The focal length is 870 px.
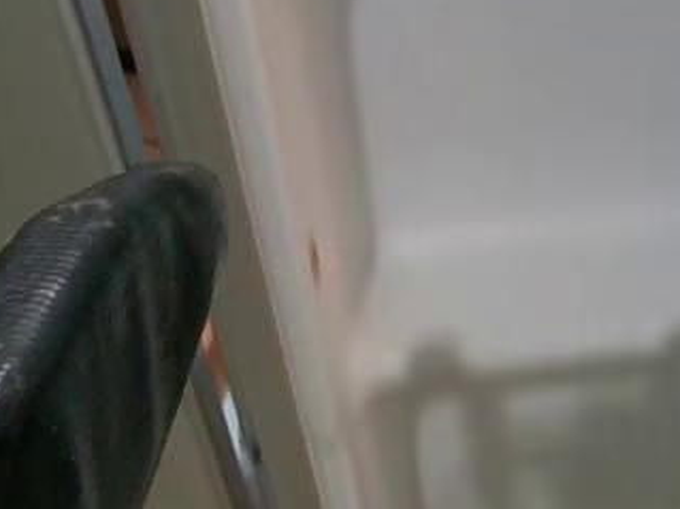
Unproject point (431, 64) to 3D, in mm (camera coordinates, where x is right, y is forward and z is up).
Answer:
(31, 290, 65)

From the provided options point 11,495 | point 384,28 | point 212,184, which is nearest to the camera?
point 11,495

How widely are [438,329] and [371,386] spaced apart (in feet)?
0.10

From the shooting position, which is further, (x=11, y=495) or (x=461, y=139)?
(x=461, y=139)

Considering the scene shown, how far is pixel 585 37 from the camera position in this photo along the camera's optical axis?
28.3 cm

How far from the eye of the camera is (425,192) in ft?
1.03

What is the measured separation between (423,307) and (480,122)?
2.80 inches

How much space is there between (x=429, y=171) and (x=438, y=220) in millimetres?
19

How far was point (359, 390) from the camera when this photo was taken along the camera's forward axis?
1.035ft

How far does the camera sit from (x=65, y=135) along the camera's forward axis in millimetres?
327

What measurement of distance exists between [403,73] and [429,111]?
1.8 cm

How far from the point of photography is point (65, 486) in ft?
0.23

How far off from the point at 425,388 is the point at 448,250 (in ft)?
0.18

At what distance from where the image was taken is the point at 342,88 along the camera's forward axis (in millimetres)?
288

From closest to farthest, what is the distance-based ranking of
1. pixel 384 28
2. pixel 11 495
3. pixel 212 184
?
pixel 11 495 < pixel 212 184 < pixel 384 28

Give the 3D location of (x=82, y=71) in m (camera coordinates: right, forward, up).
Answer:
(-0.090, 0.309, 0.064)

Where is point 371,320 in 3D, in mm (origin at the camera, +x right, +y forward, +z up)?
(12, 318, -23)

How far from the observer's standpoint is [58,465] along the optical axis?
0.07 m

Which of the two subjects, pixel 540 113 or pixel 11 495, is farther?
pixel 540 113

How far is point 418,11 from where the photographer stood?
27.8 centimetres

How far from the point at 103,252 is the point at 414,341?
24.8 cm

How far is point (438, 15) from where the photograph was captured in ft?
0.92
